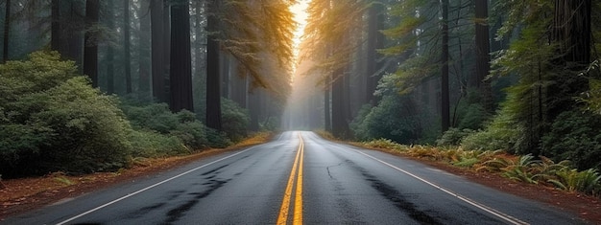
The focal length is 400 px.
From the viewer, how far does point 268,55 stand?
49.3 meters

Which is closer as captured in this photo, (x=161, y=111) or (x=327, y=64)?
(x=161, y=111)

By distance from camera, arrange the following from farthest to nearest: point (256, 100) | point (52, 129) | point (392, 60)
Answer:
1. point (256, 100)
2. point (392, 60)
3. point (52, 129)

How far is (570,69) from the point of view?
1229 cm

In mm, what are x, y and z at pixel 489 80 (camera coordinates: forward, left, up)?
(22047, -10430, 1752)

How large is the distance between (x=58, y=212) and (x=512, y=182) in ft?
35.9

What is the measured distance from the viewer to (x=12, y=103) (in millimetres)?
11617

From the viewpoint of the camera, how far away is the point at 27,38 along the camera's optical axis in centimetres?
3519

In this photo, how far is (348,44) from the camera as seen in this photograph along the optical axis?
36531mm

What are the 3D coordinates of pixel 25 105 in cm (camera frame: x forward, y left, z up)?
(1185, 817, 20)

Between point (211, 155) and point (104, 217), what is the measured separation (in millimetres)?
12861

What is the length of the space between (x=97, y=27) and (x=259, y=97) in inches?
1685

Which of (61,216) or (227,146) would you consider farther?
(227,146)

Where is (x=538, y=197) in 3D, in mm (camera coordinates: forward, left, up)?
(8734, -5204, -1871)

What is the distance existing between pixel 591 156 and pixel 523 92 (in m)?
3.52

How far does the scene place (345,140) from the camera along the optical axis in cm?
3834

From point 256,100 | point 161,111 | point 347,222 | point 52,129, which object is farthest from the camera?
point 256,100

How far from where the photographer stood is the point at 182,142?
20.5 meters

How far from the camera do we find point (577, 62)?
12.1 meters

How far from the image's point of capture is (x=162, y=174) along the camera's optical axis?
12.6 meters

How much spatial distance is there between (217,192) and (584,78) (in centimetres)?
1111

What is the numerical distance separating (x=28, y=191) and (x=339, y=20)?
25.1 meters

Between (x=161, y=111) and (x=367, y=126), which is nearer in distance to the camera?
(x=161, y=111)
